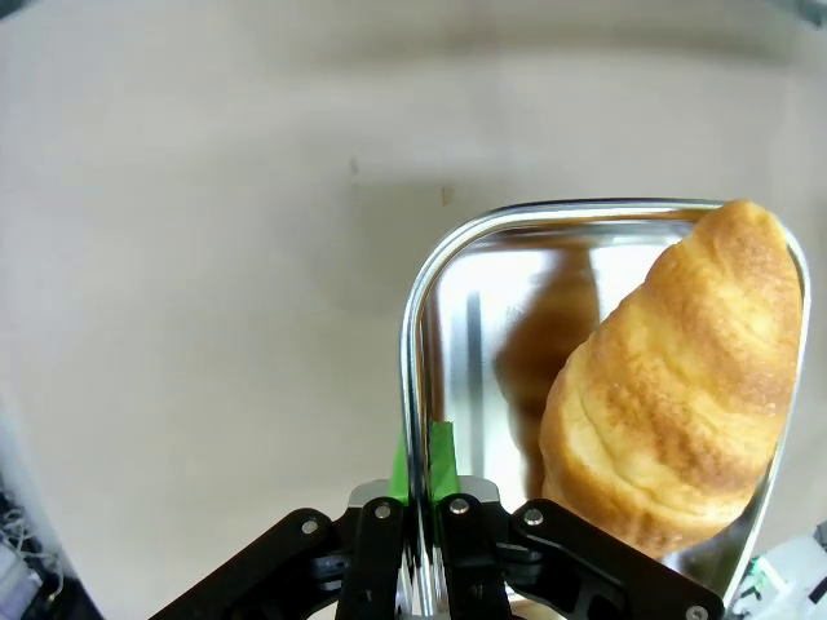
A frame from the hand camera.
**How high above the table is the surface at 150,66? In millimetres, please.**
0

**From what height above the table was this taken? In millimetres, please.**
286

